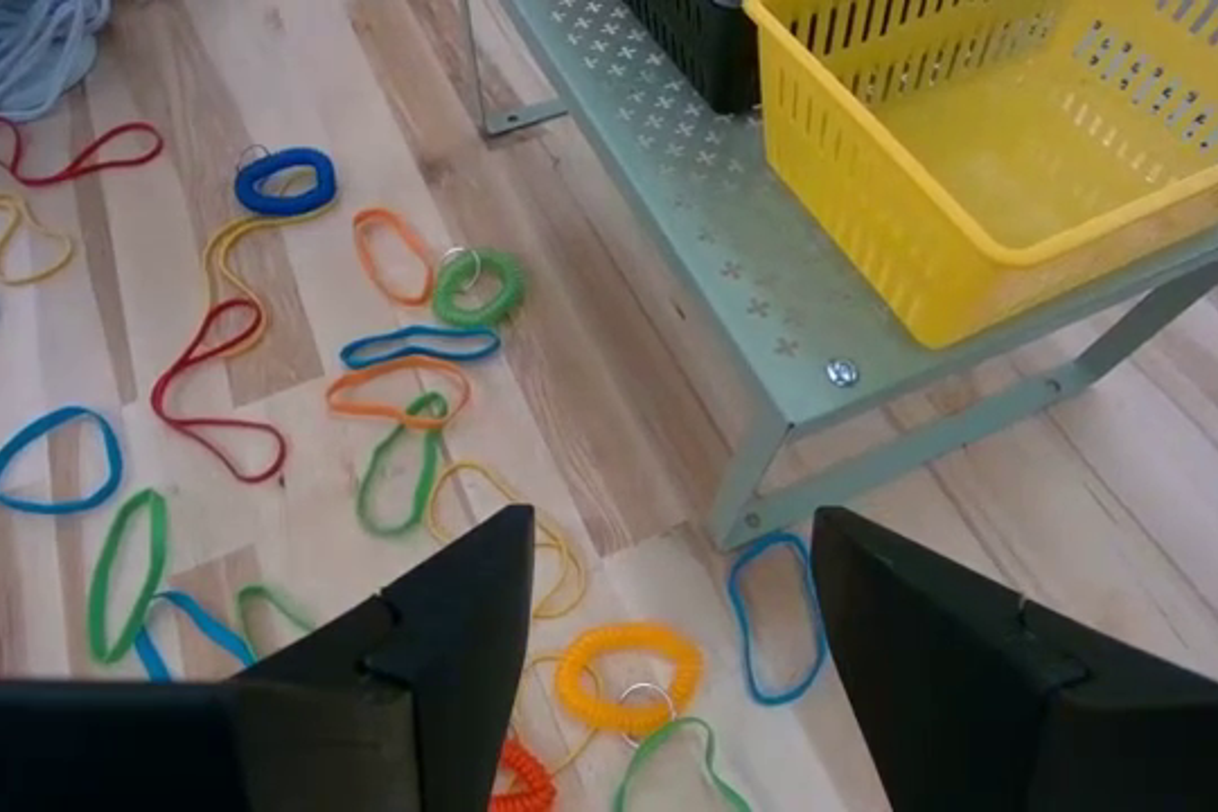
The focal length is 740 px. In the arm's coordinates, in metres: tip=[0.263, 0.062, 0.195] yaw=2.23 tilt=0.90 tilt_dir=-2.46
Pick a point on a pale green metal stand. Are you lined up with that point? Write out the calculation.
Pale green metal stand: at (777, 294)
Where the gripper would land if it went straight down: (649, 728)
Error right in the picture ~ 0.038 m
Error up in the picture ~ 0.105 m
Picture right, in the arm's axes = (cos(yaw), sin(yaw)) = (cos(2.23), sin(2.23)) = (-0.612, 0.790)
Picture up, in the arm's axes = (-sin(yaw), cos(yaw)) = (-0.790, -0.612)
Move = error right * picture right + error up * picture up = 0.038 * (-0.612, 0.790) + 0.105 * (-0.790, -0.612) = (-0.106, -0.034) m
Target = tip + move = (0.263, 0.062) + (-0.106, -0.034) = (0.157, 0.028) m
Length of the move = sqrt((-0.106)**2 + (-0.034)**2) = 0.111 m
Lined up (within 0.02 m)? 0.111 >= 0.02, so no
